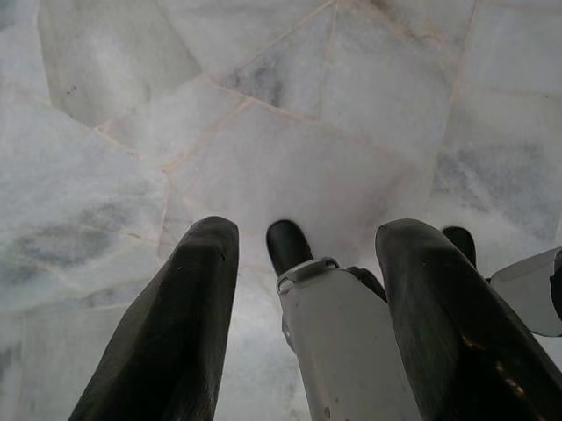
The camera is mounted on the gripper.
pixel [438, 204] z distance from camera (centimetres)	67.4
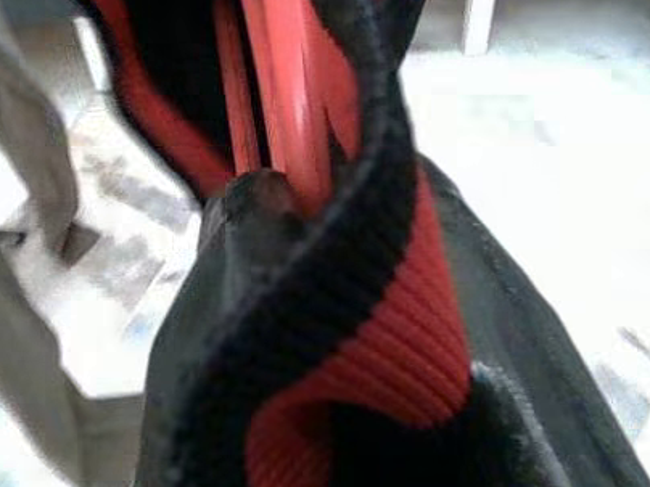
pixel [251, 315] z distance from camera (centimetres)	6.9
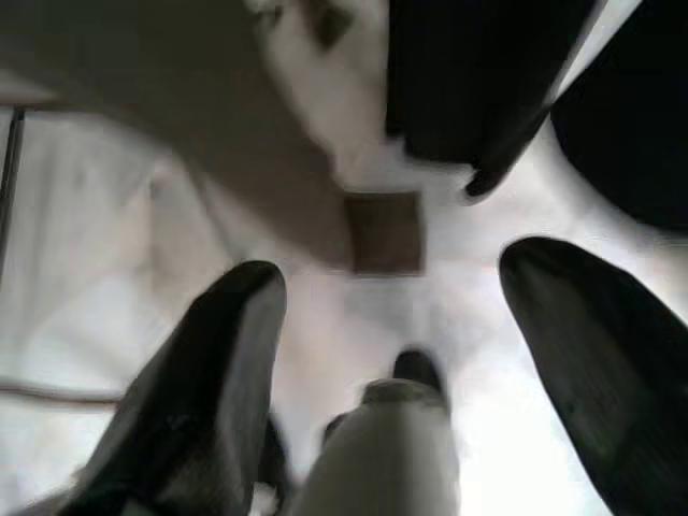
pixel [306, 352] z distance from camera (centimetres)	66.1
